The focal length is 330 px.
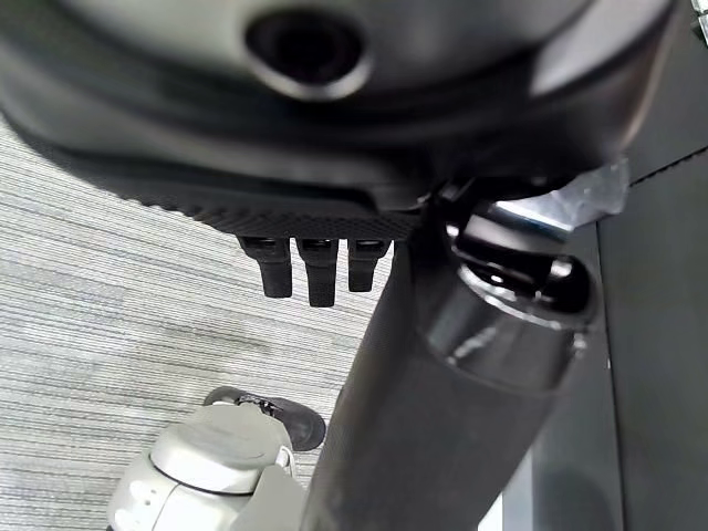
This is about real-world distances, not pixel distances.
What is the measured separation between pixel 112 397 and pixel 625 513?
91.3cm

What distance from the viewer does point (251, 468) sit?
204 mm

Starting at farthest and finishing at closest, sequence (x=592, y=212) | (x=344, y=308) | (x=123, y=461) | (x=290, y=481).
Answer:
(x=344, y=308) → (x=123, y=461) → (x=290, y=481) → (x=592, y=212)

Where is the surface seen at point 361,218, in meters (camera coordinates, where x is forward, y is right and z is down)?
(0.074, -0.002, -0.013)

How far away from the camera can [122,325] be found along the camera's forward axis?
51.2 cm

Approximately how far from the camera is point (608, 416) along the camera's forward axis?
26.73 inches

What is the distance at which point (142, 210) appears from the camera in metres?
0.549

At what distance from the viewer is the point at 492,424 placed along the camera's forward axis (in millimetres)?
70

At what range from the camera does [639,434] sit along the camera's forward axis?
634 mm

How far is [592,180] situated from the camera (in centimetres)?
6.8

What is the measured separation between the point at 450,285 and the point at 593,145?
33mm

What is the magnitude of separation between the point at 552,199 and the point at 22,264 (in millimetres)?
663

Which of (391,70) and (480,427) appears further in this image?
(480,427)

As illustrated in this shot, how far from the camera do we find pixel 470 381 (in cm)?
6.7

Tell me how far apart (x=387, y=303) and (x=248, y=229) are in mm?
40

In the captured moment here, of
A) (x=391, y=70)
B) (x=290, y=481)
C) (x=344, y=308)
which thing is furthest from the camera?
(x=344, y=308)

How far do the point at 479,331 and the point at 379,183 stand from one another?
0.110ft

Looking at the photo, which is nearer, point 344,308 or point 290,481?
point 290,481

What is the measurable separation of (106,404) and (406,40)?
63.2 cm

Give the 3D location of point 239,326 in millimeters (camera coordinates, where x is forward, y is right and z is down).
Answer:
(583, -228, 84)

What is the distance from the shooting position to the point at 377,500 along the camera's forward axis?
8.9cm

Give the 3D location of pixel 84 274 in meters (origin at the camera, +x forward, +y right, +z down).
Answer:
(0.499, -0.426, -0.005)

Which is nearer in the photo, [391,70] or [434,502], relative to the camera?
[391,70]
